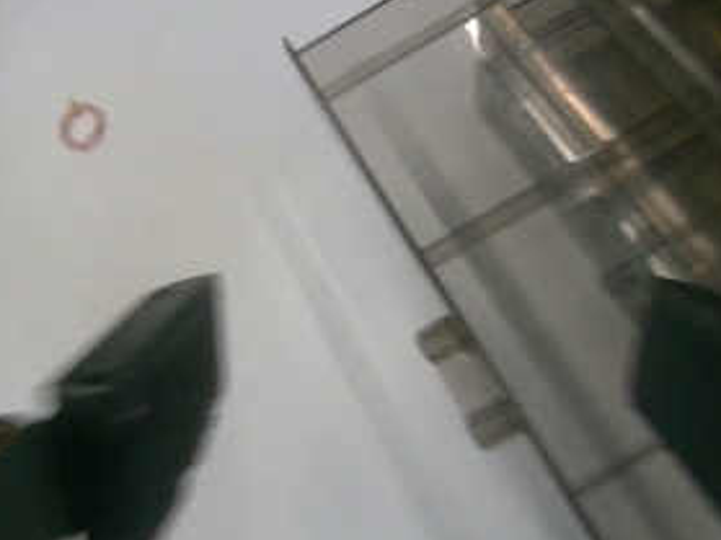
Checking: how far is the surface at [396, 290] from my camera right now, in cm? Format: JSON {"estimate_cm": 24.2}
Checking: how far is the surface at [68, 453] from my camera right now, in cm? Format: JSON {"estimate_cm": 6.3}
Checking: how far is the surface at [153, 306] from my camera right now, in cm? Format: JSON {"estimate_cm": 8.3}
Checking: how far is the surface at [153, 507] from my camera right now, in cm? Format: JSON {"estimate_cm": 7.0}
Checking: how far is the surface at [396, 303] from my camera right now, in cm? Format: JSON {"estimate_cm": 24.0}
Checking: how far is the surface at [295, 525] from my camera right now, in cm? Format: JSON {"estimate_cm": 21.8}
